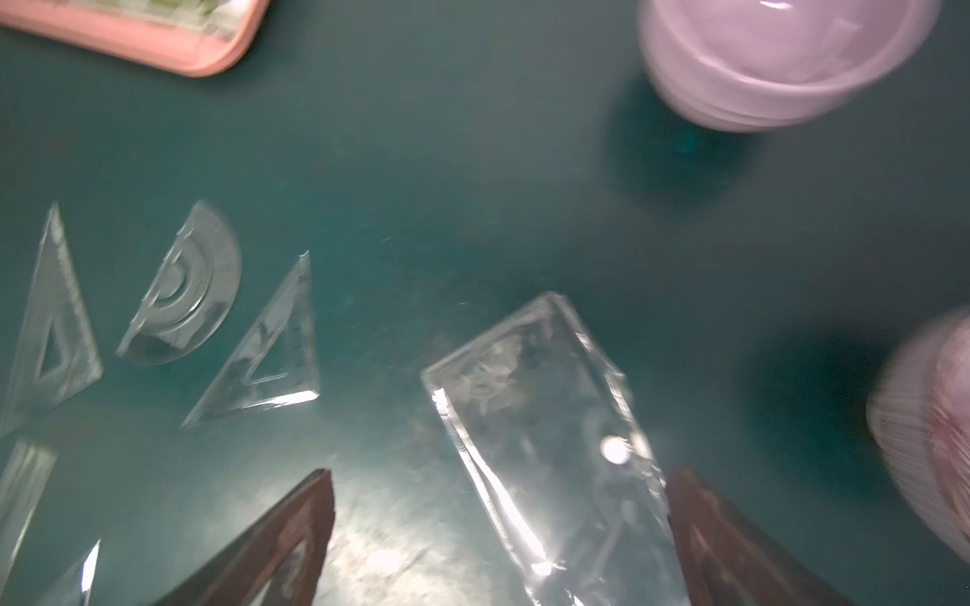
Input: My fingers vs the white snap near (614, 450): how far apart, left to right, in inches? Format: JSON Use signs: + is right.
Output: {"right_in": 2.5}
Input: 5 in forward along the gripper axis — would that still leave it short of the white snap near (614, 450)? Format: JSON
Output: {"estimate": false}
